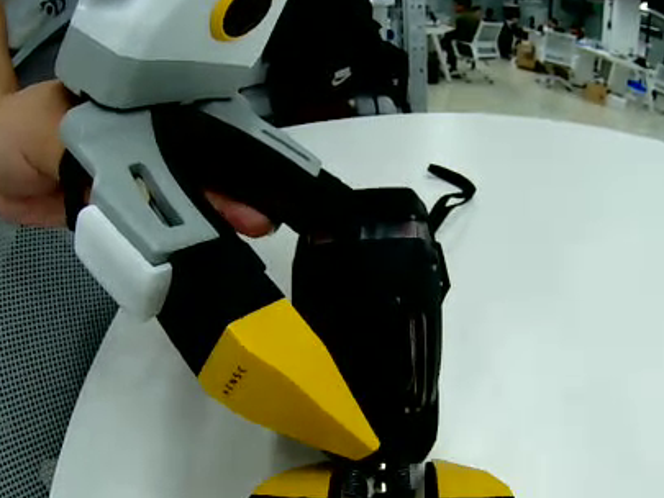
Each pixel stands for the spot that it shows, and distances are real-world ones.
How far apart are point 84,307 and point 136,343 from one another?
8.9cm

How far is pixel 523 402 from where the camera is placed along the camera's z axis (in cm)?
13.3

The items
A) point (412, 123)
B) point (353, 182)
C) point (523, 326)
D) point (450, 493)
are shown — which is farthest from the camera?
point (412, 123)

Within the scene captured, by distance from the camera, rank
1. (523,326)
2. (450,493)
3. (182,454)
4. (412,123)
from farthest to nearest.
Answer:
(412,123) > (523,326) > (182,454) > (450,493)

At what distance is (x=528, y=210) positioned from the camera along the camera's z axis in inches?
9.70

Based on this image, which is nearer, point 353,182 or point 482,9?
point 353,182

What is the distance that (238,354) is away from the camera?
7.6 centimetres

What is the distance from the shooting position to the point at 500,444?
12.0cm

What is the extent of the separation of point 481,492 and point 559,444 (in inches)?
3.06

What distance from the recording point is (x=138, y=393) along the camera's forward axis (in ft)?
0.518

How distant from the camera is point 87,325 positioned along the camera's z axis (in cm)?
22.3

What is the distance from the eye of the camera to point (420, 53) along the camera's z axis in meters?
0.877

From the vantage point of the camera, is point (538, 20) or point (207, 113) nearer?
point (207, 113)

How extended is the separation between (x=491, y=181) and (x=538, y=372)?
7.76 inches

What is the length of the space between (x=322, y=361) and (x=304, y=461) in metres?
0.066

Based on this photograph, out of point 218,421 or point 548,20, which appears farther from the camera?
point 548,20

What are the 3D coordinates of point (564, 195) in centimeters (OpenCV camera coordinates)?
(20.4, -5.4, 25.8)

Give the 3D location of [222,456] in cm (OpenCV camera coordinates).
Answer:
(-5.1, 8.8, 12.7)

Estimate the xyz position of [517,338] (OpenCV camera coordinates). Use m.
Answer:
(0.098, 0.046, 0.162)

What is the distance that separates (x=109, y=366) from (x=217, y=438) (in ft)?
0.329

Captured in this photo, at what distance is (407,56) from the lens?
35.84 inches

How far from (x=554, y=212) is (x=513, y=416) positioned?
0.186 metres

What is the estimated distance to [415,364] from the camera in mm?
99
